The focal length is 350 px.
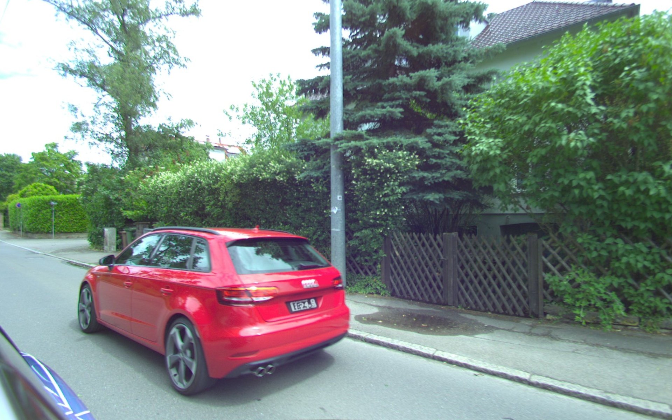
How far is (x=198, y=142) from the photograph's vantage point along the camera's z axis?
2286cm

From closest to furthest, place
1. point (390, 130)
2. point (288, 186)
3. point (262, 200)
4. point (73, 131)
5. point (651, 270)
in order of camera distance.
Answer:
point (651, 270) → point (390, 130) → point (288, 186) → point (262, 200) → point (73, 131)

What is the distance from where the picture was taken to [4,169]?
58.1 meters

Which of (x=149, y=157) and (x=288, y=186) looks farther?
(x=149, y=157)

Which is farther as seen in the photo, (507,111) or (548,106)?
(507,111)

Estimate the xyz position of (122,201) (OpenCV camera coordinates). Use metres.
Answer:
(-9.59, -0.32, 16.07)

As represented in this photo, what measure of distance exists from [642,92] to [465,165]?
10.2ft

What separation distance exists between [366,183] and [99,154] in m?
17.0

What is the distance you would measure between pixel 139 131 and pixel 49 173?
3868cm

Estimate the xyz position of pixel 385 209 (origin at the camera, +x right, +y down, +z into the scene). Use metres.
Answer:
(1.03, 0.02, 6.64)

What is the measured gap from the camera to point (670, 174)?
13.9 ft

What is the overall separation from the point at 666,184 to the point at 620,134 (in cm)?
80

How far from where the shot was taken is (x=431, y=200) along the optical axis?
22.3ft

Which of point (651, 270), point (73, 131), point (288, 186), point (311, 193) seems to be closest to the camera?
point (651, 270)

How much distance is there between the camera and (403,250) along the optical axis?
6.79 metres

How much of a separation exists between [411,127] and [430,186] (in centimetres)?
159

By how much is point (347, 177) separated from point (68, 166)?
5388 cm

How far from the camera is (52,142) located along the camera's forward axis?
4799 centimetres

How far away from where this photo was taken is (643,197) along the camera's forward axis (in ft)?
14.1

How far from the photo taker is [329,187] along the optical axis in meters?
7.43

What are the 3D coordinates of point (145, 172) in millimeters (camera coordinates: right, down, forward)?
(-8495, -1604, 15973)

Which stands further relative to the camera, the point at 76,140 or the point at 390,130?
the point at 76,140

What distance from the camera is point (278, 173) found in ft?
26.4
